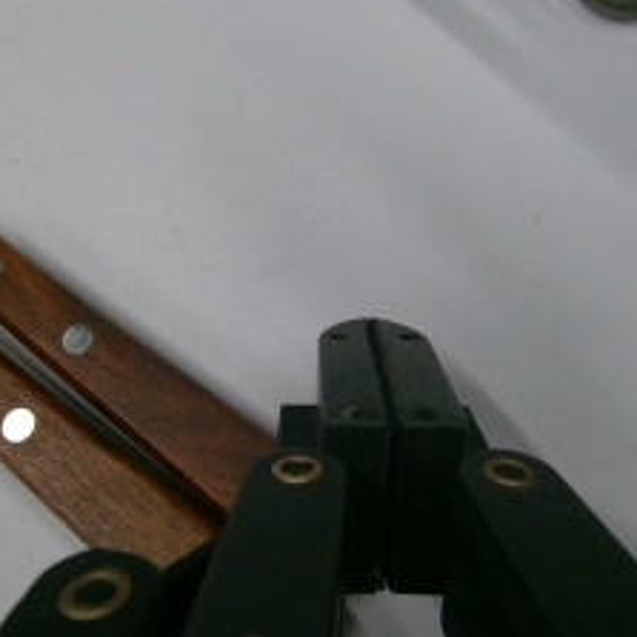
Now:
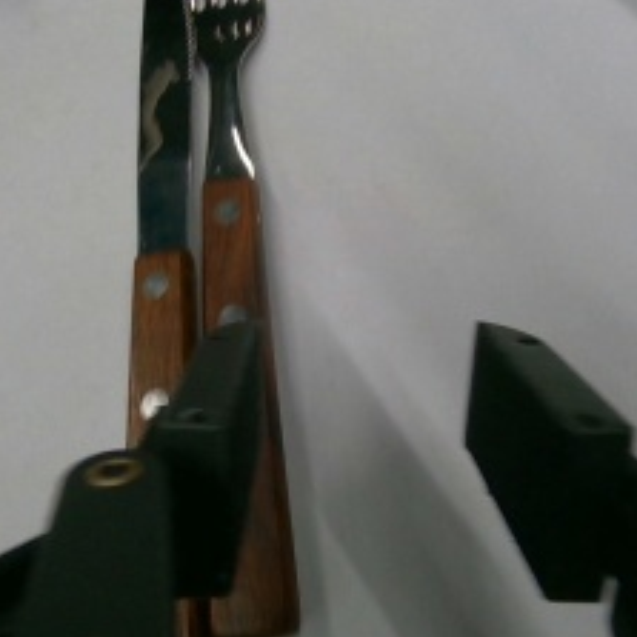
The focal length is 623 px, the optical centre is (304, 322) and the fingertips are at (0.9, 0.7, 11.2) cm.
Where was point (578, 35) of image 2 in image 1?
[388, 58]
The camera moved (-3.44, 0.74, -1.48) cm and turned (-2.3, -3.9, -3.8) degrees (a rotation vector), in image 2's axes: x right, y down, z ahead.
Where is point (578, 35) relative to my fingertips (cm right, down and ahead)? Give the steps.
Match in image 1: (388, 58)
Lens distortion: small
With the camera's turn undone = (388, 58) rotated by (2.3, 3.9, 3.8) degrees = (452, 32)
Disparity in x = 452 - 578 = -126 px
Pixels from centre = 452 - 304 = 148 px
Depth = (focal length * move right - pixels from centre * move ahead) / disparity = (623 * (-3.44) - 148 * (-1.48)) / (-126) = (-2143.12 - (-219.04)) / (-126) = -1924.08 / (-126) = 15.3 cm
Right of the camera = (x - centre x) * depth / focal length = (578 - 304) * 15.3 / 623 = 6.7 cm
Down from the camera = (y - centre y) * depth / focal length = (35 - 322) * 15.3 / 623 = -7.0 cm
From the fingertips = (right, down, depth) - fingertips = (6.7, -7.0, 15.3) - (0.9, 0.7, 11.2) = (5.8, -7.7, 4.1) cm
Between the fingers? no
